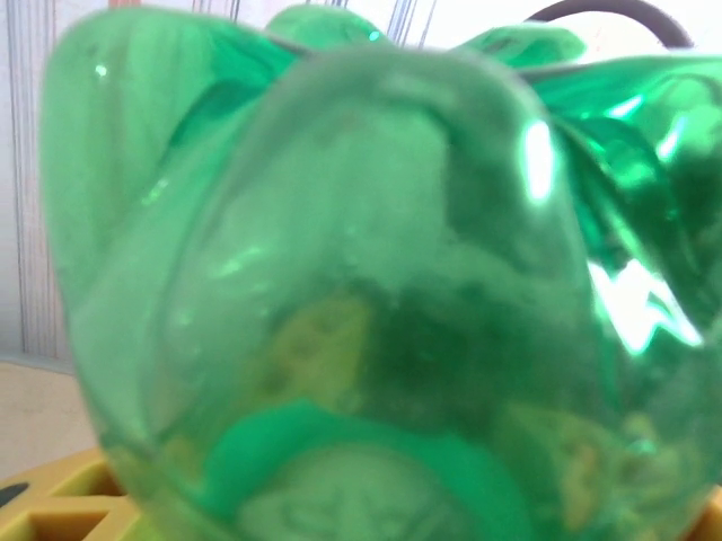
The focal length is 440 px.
Query: Tell me the distance between the camera and point 21,92.
[a] 51.5cm
[b] 30.5cm
Result: a
Query: Give the depth of point 85,468 relative to the camera.
[a] 3.8cm
[b] 2.2cm
[c] 6.8cm
Result: c
Query: Please tell me whether point 34,515 or point 87,442 is farther from the camera.
[a] point 34,515
[b] point 87,442
Result: b
Query: Estimate the real-world distance between point 96,519 and point 34,515. In centimetres, please.
Result: 0.7cm
Query: Please tell me the depth of point 96,519 as seen from the camera.
[a] 22.8cm
[b] 11.5cm
[c] 5.8cm
[d] 3.0cm
Result: c
